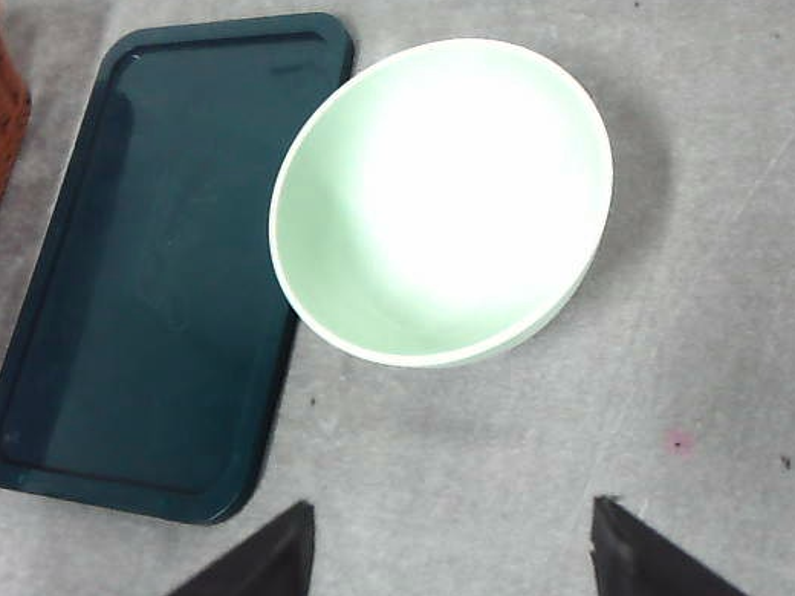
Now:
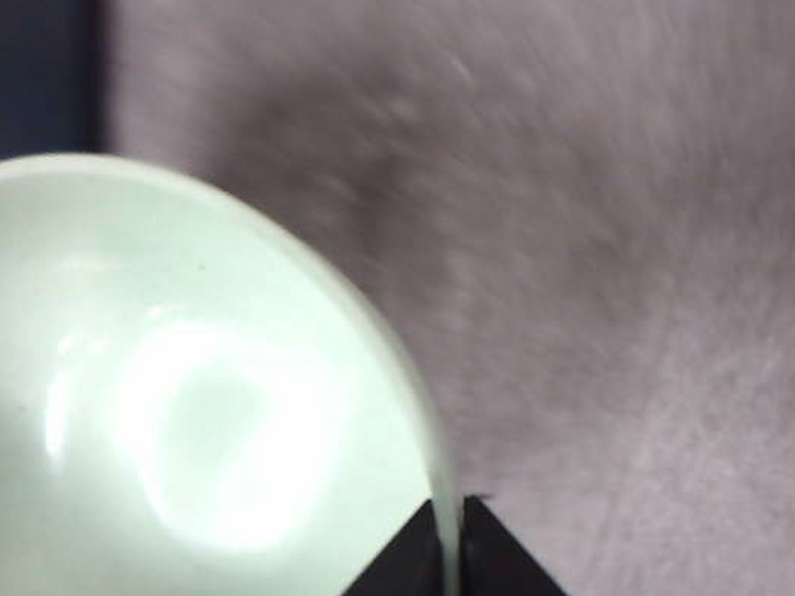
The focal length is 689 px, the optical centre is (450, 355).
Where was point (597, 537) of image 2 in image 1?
[634, 327]
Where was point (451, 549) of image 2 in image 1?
on the gripper
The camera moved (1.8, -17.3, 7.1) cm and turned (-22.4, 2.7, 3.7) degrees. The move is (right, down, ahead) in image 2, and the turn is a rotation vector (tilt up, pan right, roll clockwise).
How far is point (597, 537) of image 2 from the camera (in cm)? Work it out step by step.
Match in image 1: (634, 327)
Lens distortion: small
With the camera's turn undone = (634, 327) rotated by (22.4, -2.7, -3.7) degrees = (605, 27)
Parallax in y = 27 - 537 = -510 px
Pixels from centre = 27 - 355 = -328 px
Depth = (focal length * move down - pixels from centre * move ahead) / parallax = (689 * (-17.3) - (-328) * 7.1) / (-510) = (-11919.7 - (-2328.8)) / (-510) = -9590.9 / (-510) = 18.8 cm
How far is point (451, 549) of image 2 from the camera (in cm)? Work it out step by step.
Match in image 1: it moves with the camera, so can't triangulate
Depth by eye ≈ 10.8 cm
